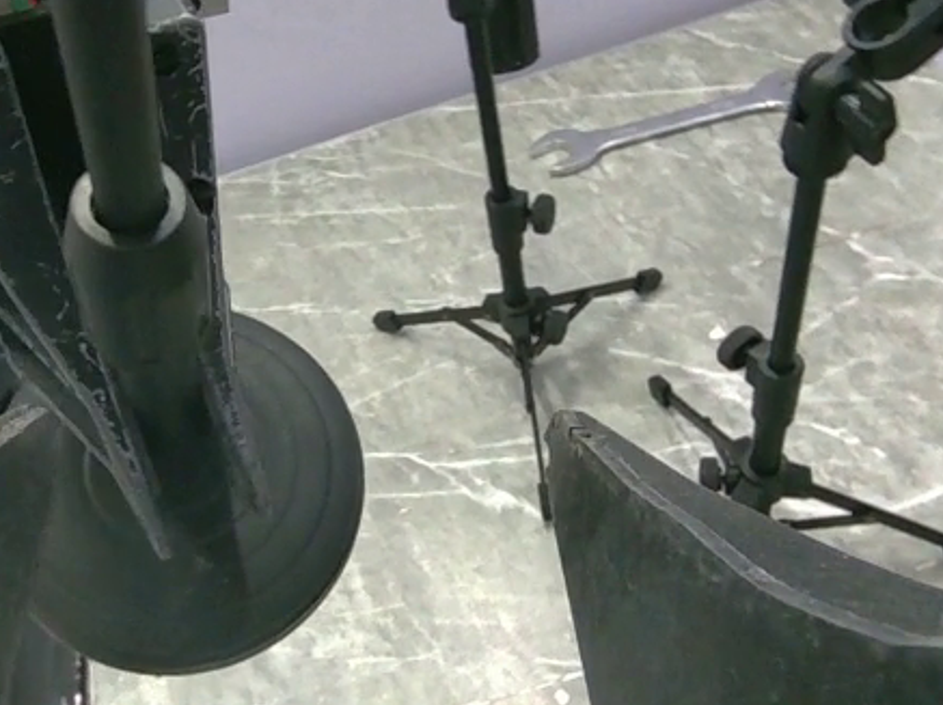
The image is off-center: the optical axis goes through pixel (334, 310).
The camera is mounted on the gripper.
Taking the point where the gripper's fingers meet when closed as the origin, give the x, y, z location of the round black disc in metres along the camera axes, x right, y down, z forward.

(-0.035, 0.062, 0.097)

